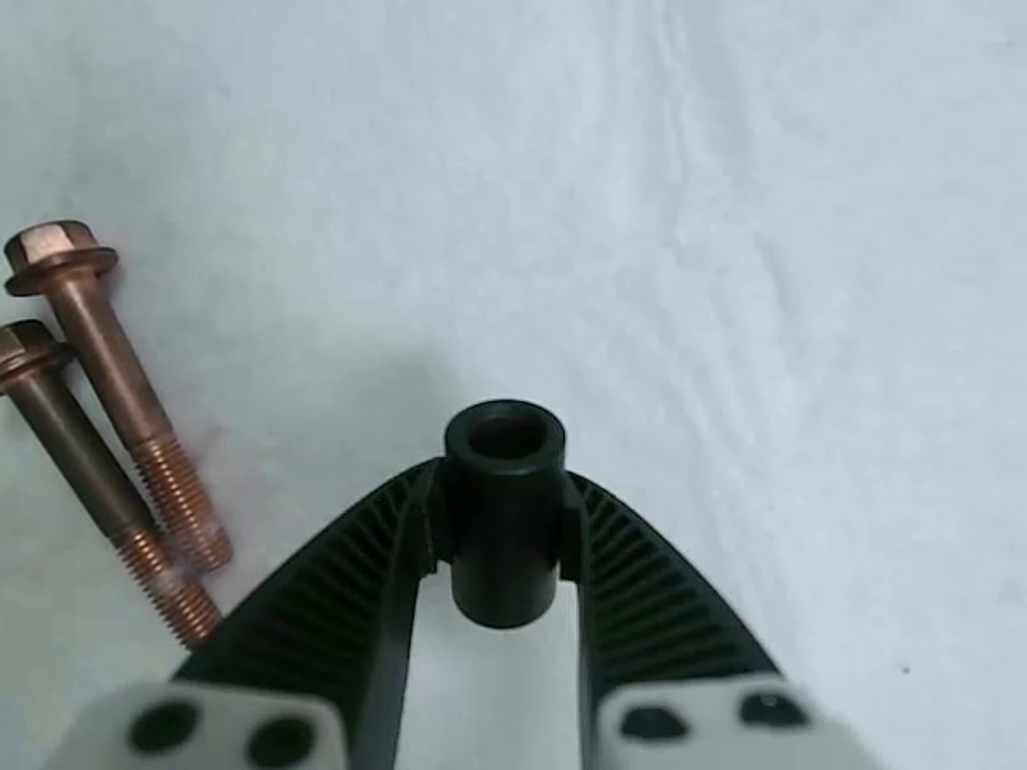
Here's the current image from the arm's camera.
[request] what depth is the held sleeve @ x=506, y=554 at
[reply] Roughly 12.4 cm.
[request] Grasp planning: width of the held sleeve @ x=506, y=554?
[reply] I'd estimate 2.5 cm.
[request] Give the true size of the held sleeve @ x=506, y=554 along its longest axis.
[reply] 4.2 cm, roughly.
